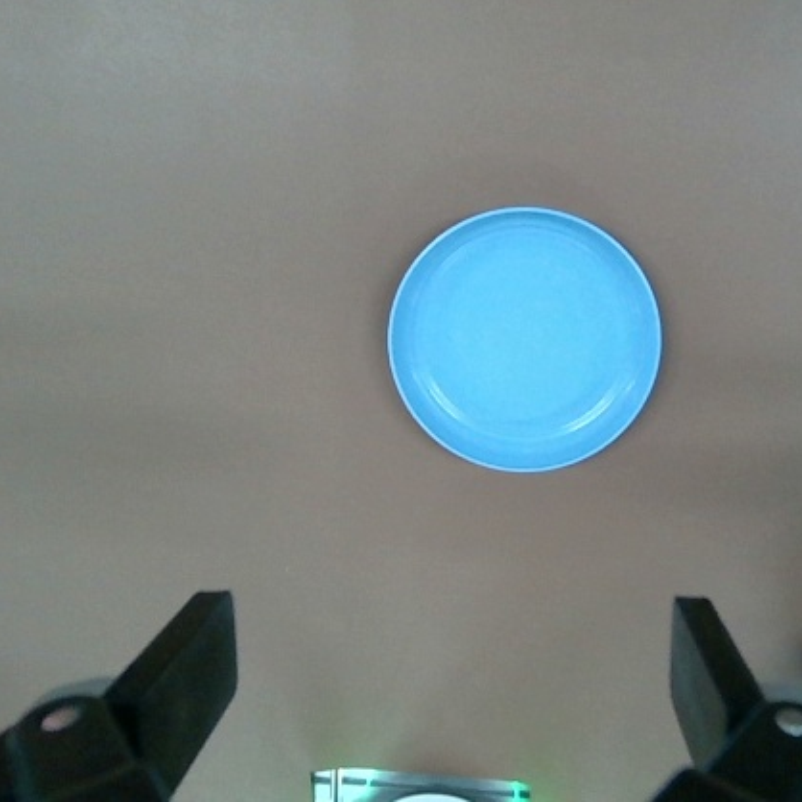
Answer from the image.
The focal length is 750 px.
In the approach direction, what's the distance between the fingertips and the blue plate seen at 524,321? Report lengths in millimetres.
402 millimetres from the fingertips.
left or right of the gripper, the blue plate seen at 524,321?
I'd say right.
